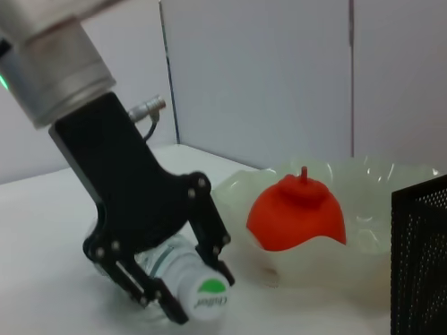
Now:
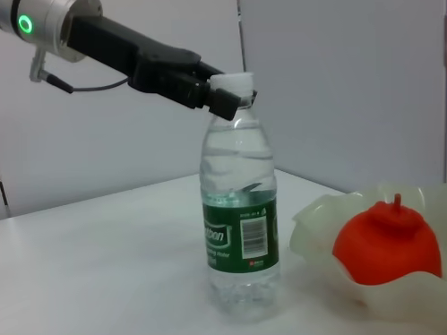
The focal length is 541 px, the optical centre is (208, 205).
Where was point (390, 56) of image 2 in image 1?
[300, 37]
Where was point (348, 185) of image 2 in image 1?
[266, 163]
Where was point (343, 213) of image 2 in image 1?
[258, 188]
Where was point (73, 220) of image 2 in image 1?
out of view
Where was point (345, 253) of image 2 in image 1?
[256, 224]
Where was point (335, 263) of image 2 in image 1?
[246, 233]
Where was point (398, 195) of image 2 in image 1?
[304, 168]
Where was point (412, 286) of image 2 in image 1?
[314, 250]
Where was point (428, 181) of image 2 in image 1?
[337, 157]
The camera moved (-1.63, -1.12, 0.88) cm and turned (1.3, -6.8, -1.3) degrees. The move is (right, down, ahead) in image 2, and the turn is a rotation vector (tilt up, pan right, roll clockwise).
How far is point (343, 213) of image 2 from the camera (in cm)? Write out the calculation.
Same point in image 1: (258, 188)
Lens distortion: small
Without the rotation = (258, 188) rotated by (-1.3, 6.8, 1.3) degrees = (324, 202)
Disparity in x = 324 - 343 = -19 px
Pixels from centre = 324 - 208 = 116 px
Depth = (focal length * move right - pixels from centre * move ahead) / disparity = (541 * (-1.63) - 116 * 0.88) / (-19) = (-881.83 - 102.08) / (-19) = -983.91 / (-19) = 51.8 cm
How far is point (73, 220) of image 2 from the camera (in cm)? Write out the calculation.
Same point in image 1: out of view, so can't triangulate
Estimated depth ~ 73.1 cm
